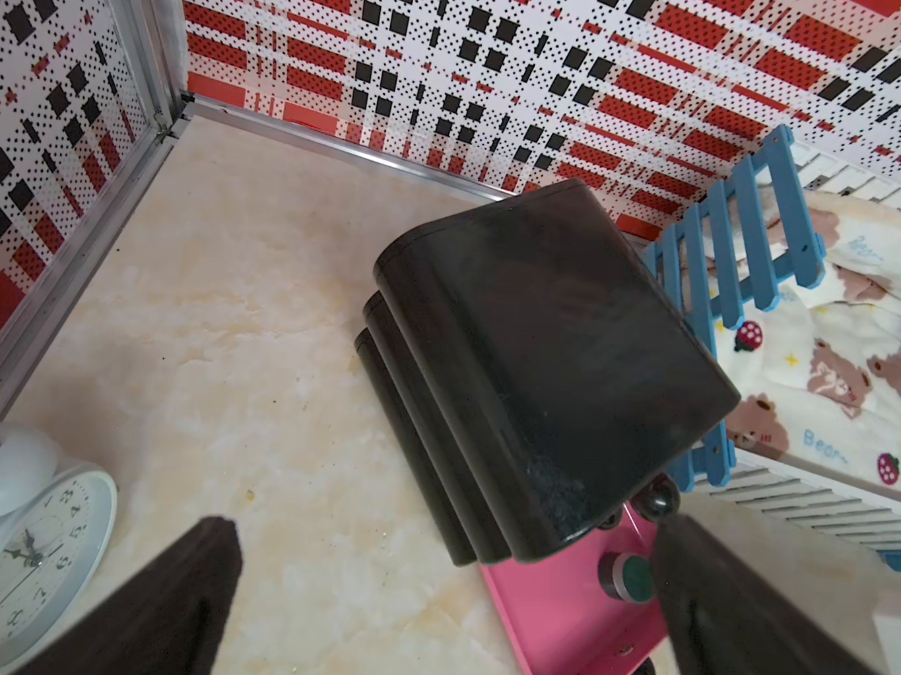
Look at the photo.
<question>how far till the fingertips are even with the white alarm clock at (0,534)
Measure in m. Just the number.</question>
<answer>0.083</answer>
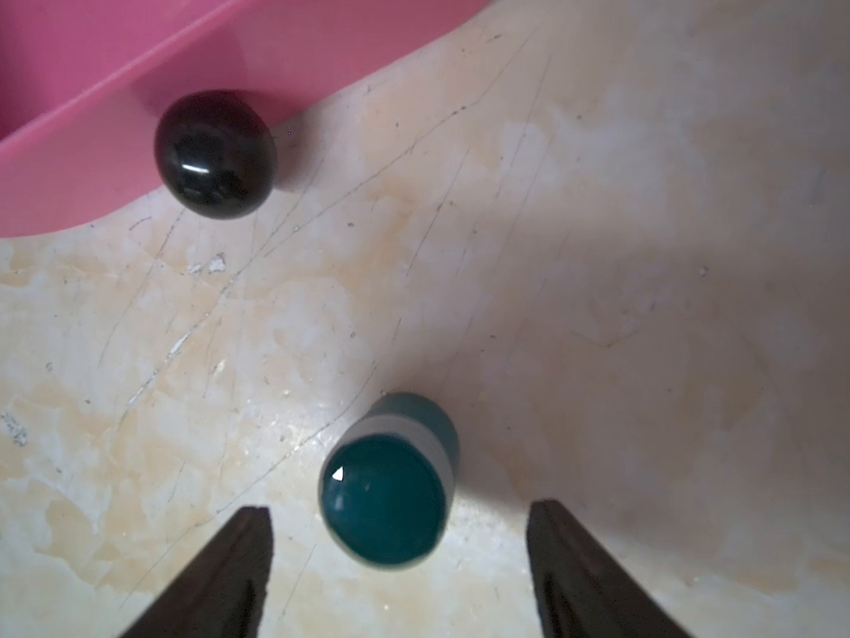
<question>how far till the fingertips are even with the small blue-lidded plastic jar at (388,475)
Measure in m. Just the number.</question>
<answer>0.007</answer>
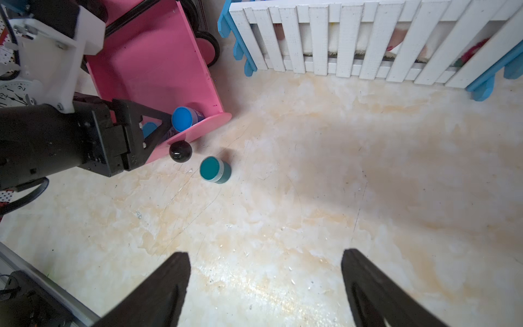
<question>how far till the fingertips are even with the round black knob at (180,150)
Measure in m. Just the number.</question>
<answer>0.175</answer>
